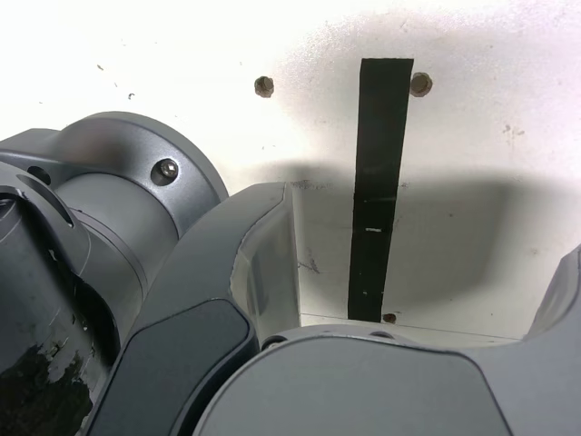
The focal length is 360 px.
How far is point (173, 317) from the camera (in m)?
0.074
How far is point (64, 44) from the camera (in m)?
0.160
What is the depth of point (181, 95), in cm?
16.3
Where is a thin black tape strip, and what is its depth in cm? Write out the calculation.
Location: (377, 182)
Opposite edges: (355, 186), (397, 191)
Apparent size = √((397 − 355)² + (191 − 186)²) = 42 px
True size ≈ 2.0 cm
Distance = focal length × true size ÷ apparent size = 360 × 2.0 ÷ 42 = 17.1 cm
